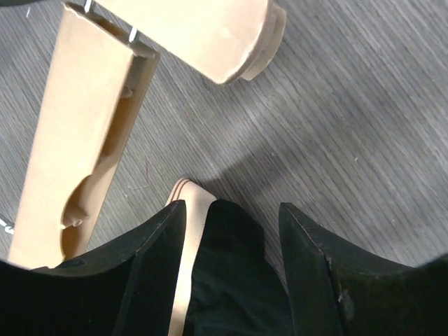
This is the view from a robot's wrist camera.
1. Which way is the wooden clip at (x=103, y=66) from the gripper, left or right?
left
